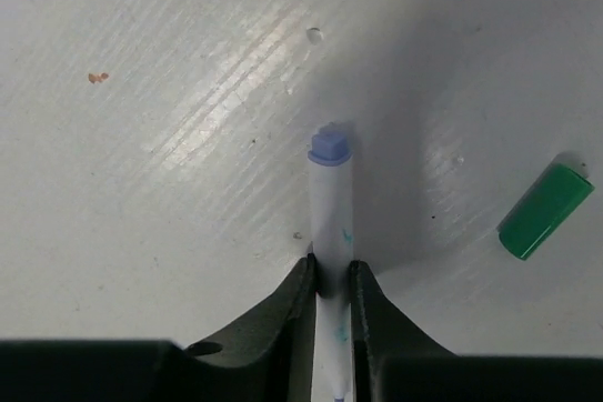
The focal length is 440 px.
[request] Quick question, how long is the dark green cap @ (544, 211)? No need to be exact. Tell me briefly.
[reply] 0.03 metres or so.
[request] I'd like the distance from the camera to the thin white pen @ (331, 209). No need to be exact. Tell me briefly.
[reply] I'd say 0.13 metres.
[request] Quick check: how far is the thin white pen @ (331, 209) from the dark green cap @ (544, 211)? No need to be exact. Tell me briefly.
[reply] Close to 0.07 metres.
